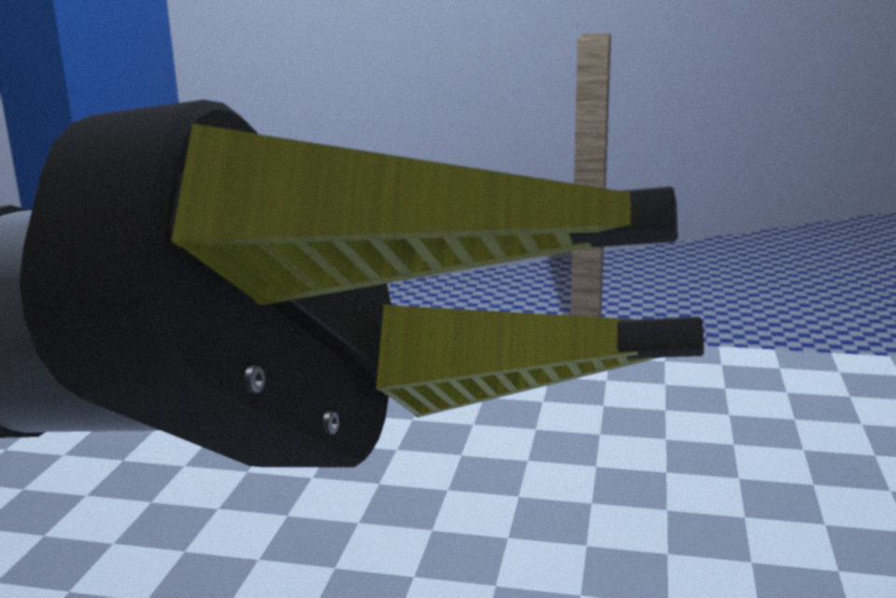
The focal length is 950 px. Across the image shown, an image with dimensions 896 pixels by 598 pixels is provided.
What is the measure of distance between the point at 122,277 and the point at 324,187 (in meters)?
0.04

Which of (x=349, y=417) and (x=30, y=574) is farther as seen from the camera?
(x=30, y=574)

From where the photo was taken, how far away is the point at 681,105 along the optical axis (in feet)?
10.90

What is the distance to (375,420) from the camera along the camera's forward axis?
0.762 ft

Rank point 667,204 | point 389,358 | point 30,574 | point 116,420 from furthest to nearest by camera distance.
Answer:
point 30,574, point 389,358, point 116,420, point 667,204

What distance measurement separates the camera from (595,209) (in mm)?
147

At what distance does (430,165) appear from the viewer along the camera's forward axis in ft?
0.49

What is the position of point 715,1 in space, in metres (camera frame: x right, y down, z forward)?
(0.914, -1.016, 3.240)

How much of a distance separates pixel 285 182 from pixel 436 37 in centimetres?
289.5

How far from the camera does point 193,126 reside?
0.15 metres

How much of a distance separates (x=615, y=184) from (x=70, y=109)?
7.099 feet

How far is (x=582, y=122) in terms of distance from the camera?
2418 mm

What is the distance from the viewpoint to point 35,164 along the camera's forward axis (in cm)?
157.3

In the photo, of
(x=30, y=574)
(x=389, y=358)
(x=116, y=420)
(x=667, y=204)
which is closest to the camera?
(x=667, y=204)

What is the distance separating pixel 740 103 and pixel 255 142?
349.6 cm

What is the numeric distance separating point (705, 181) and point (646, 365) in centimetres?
307.5

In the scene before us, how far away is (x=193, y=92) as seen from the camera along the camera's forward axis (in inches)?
107.50

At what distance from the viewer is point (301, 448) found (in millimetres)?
200

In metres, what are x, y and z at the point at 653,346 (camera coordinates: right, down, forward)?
(0.044, 0.010, 0.200)

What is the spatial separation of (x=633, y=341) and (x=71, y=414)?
0.392 feet

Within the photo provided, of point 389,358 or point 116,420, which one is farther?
point 389,358

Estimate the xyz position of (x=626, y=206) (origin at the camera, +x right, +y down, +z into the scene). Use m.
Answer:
(0.028, -0.014, 0.148)
